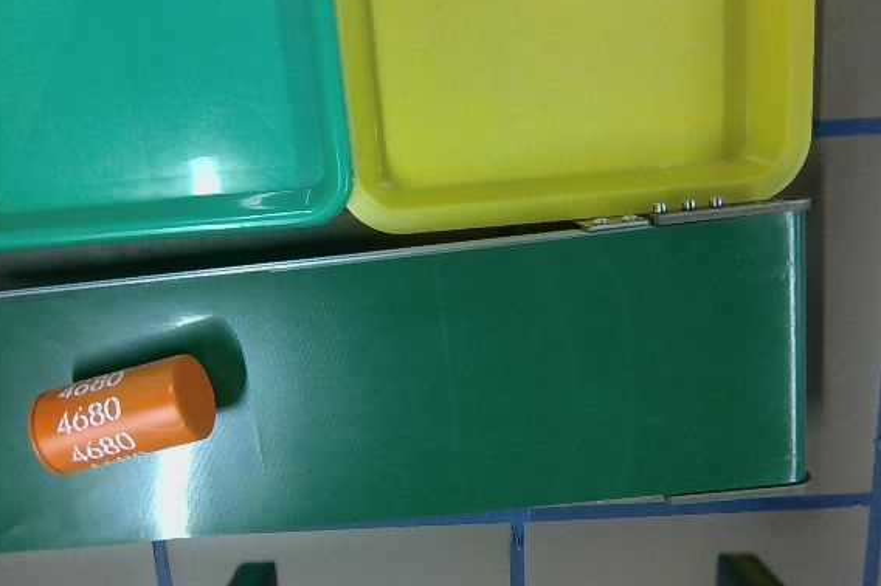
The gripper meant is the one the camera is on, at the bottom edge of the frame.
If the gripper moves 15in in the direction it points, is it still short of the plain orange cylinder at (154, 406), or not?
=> No
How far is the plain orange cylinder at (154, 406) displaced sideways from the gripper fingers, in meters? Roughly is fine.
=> 0.16m left
